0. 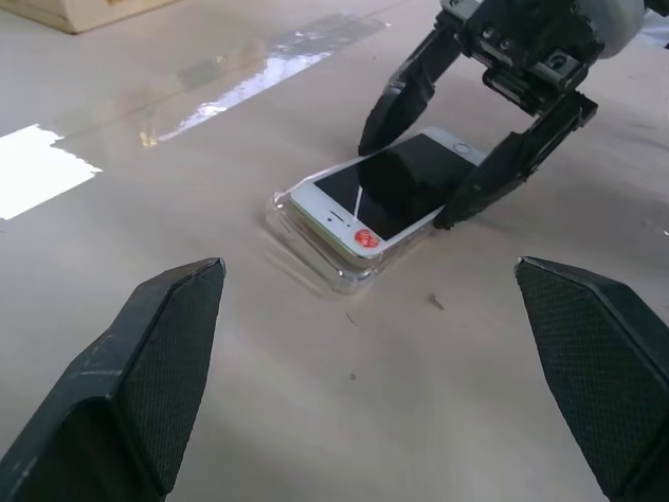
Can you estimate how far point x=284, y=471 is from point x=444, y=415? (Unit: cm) 5.7
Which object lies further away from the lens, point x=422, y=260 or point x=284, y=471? point x=422, y=260
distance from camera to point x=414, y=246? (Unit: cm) 20.2
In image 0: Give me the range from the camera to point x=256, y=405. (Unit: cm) 13.7
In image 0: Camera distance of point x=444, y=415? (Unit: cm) 14.3
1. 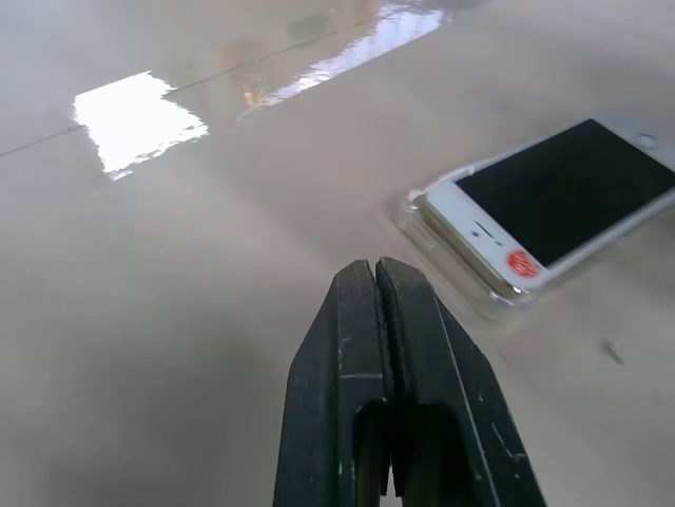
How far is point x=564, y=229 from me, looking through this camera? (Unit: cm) 15.7
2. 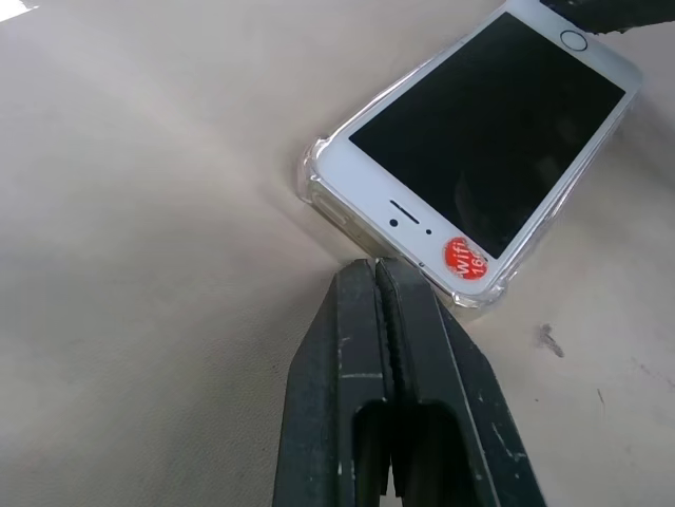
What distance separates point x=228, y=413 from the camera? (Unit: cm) 8.6
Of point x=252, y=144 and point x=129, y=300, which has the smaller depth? point x=129, y=300
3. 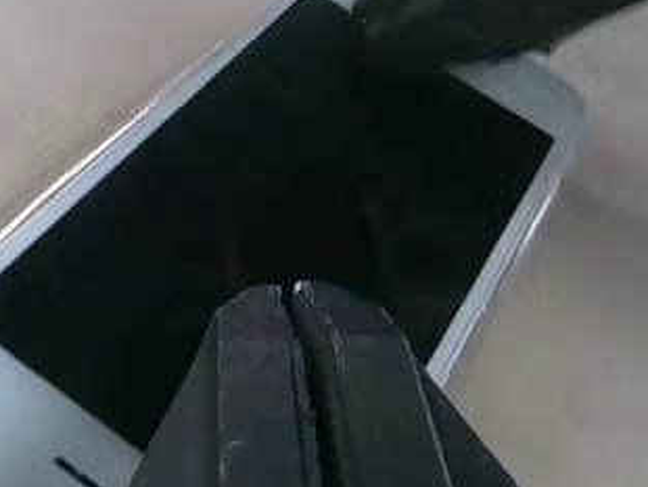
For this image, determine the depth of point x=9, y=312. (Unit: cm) 10.5
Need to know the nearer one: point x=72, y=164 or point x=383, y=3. point x=72, y=164
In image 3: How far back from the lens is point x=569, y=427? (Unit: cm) 12.7
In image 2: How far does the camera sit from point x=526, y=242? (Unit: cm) 10.9
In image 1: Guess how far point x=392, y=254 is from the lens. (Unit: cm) 15.5
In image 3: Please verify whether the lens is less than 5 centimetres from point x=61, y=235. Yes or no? No
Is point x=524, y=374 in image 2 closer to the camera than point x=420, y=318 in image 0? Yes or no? Yes
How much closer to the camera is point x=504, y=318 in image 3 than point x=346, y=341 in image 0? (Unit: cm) 2.4
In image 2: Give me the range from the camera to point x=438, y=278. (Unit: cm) 10.1
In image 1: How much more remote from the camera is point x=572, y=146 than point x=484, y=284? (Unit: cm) 3.7
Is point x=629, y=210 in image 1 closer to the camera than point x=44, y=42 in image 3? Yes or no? No
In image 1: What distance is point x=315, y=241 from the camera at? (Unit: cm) 15.4
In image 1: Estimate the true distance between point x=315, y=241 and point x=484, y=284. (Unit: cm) 6.3
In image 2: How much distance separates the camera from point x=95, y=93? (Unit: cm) 11.1
